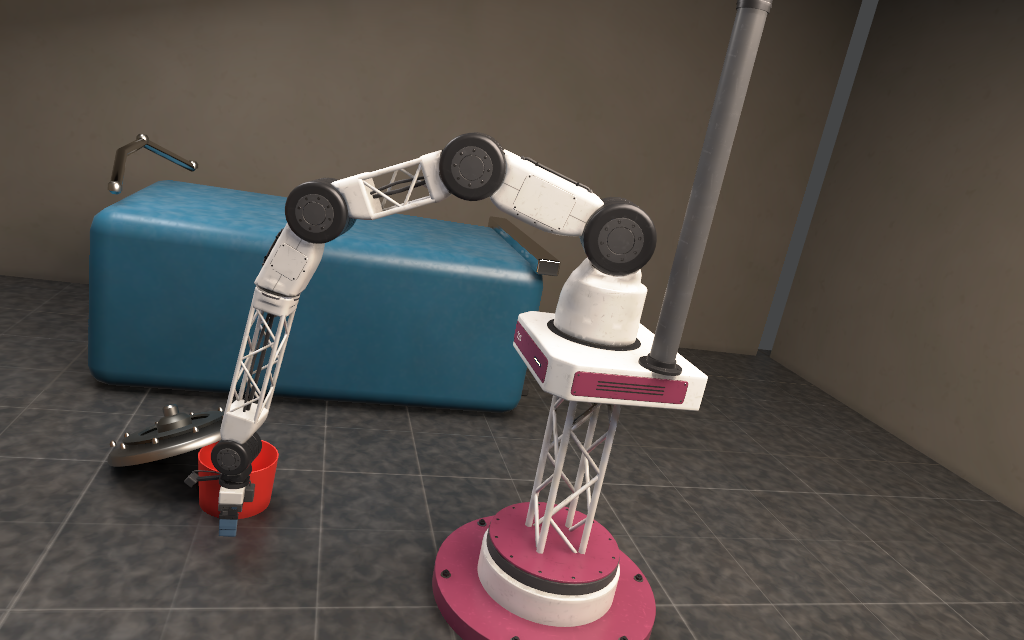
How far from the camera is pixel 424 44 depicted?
10.917ft

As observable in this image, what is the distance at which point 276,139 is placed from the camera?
330.8cm

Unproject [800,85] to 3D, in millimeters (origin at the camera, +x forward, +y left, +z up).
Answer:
(3838, -1606, 1306)

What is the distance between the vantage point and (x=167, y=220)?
223.4 centimetres

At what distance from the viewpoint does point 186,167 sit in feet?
9.44

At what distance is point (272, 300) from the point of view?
149.7cm

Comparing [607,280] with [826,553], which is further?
[826,553]

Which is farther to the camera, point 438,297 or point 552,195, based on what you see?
point 438,297

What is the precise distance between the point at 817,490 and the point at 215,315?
89.73 inches

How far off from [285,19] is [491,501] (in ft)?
7.89

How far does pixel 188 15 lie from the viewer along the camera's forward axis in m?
3.07

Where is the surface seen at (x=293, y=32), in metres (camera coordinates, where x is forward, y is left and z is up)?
(3.183, 1.009, 1.328)

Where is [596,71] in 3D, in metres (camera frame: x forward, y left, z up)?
(3.556, -0.436, 1.282)

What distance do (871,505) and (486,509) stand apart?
1517 millimetres

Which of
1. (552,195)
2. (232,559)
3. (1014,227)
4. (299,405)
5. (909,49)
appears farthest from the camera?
(909,49)

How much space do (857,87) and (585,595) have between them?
3486 millimetres

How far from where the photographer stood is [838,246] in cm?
388.2

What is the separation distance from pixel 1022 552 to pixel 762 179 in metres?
2.26

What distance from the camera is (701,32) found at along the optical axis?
3.62 meters

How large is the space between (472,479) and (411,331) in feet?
1.97

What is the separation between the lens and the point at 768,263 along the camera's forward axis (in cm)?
414.7

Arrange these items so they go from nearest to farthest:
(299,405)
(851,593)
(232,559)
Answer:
(232,559) < (851,593) < (299,405)
